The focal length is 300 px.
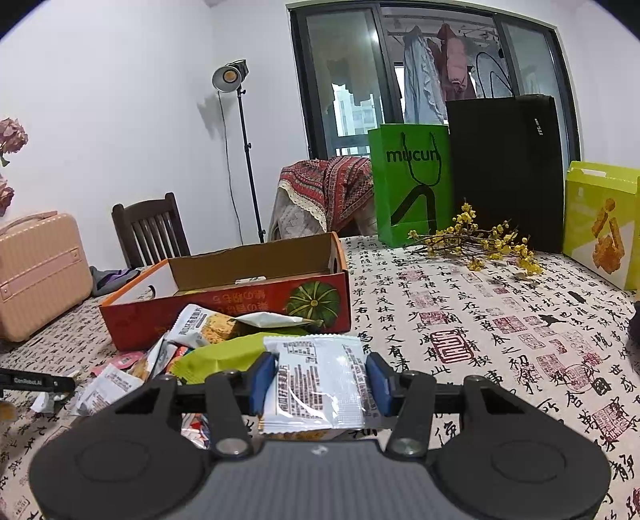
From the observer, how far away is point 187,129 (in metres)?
1.39

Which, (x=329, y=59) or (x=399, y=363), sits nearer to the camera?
(x=399, y=363)

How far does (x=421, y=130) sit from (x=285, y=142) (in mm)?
1467

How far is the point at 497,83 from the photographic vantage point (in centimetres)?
201.6

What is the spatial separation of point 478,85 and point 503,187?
265.1 cm

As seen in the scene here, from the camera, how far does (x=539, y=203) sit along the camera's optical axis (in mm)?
457

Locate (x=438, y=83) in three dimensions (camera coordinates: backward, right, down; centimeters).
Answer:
(-202.4, 104.0, -183.0)

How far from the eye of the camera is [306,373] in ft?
0.41

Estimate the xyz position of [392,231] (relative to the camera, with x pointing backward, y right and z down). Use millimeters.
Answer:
(-613, 152, -123)

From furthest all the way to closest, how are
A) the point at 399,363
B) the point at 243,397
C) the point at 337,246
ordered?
the point at 337,246 → the point at 399,363 → the point at 243,397

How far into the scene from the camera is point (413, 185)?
581 millimetres

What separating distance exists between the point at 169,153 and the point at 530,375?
1.57 m

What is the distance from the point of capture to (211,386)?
0.277ft

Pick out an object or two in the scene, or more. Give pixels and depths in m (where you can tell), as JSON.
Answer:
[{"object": "green paper bag", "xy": [412, 180], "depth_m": 0.577}, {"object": "green packet", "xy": [224, 356], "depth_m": 0.209}, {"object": "yellow-green carton", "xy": [600, 228]}, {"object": "black bag", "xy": [504, 172], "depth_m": 0.485}, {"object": "open red cardboard box", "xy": [240, 308]}]

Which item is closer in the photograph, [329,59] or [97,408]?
[97,408]

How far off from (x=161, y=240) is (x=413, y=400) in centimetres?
130.9

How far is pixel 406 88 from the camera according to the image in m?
2.16

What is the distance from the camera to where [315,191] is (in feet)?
3.97
